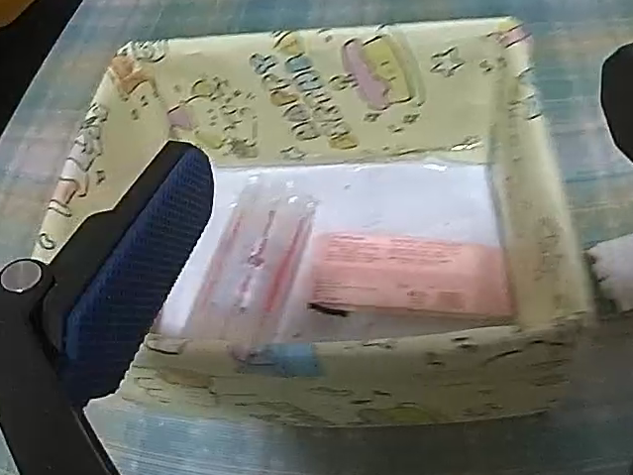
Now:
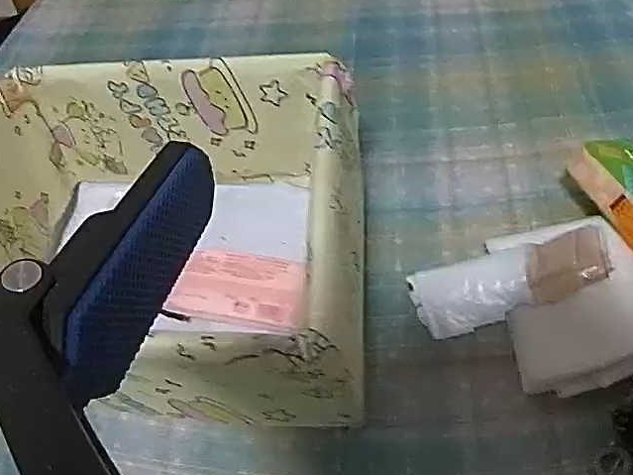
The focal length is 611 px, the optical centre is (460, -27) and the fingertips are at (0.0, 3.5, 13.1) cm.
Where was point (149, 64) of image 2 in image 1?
[301, 35]
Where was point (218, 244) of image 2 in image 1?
[370, 229]
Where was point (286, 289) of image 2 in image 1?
[465, 273]
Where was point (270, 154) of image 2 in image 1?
[431, 128]
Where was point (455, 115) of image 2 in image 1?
[593, 82]
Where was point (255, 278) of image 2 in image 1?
[426, 263]
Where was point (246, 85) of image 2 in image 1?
[418, 54]
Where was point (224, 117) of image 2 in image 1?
[387, 90]
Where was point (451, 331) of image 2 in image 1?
out of view
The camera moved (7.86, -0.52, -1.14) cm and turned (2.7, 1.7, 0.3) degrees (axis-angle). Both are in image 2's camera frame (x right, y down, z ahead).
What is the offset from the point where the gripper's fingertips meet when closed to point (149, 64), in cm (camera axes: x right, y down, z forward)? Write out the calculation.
Same point in image 1: (301, 35)
Lens distortion: too large to triangulate
Estimated depth ≈ 28.1 cm
Right of the camera ≈ -15.9 cm
Down from the camera ≈ 4.7 cm
From the fingertips = (right, down, depth) - fingertips = (-15.9, 4.7, 28.1) - (0.0, 3.5, 13.1) = (-15.9, 1.2, 15.0) cm
Would the fingertips close on that exact spot? no
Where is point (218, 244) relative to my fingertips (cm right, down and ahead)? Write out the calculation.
Same point in image 1: (370, 229)
Lens distortion: too large to triangulate
Estimated depth ≈ 28.8 cm
Right of the camera ≈ -13.1 cm
Down from the camera ≈ 14.6 cm
From the fingertips = (right, down, depth) - fingertips = (-13.1, 14.6, 28.8) - (0.0, 3.5, 13.1) = (-13.1, 11.1, 15.7) cm
Would the fingertips close on that exact spot? no
